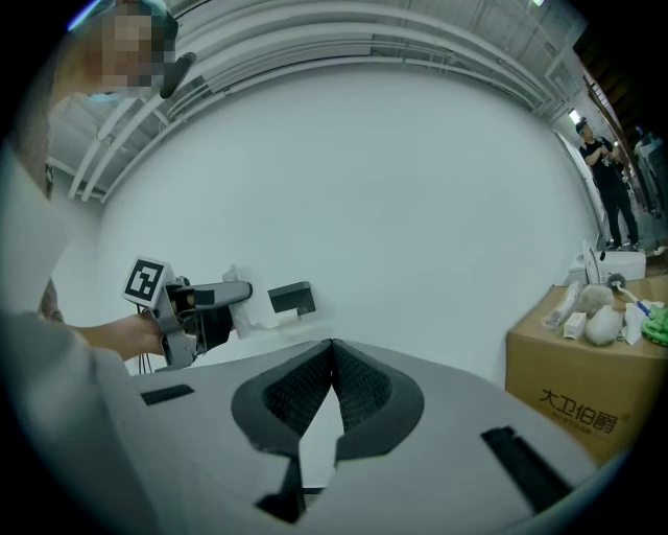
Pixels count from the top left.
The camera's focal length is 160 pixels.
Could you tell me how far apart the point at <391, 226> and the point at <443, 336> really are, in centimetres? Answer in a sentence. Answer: Taking depth into account, the point at <391, 226> and the point at <443, 336> are 43.5 centimeters apart.
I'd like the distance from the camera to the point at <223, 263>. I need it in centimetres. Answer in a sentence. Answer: The depth of the point at <223, 263> is 52.3 centimeters.
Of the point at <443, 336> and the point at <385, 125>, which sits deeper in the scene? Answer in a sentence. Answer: For the point at <443, 336> versus the point at <385, 125>, the deeper object is the point at <385, 125>.
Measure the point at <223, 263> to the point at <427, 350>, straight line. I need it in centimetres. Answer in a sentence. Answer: As the crow flies, the point at <223, 263> to the point at <427, 350> is 79.9 centimeters.
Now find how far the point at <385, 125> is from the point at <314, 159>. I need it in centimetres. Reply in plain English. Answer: Straight-line distance, the point at <314, 159> to the point at <385, 125>: 40.9 centimeters.
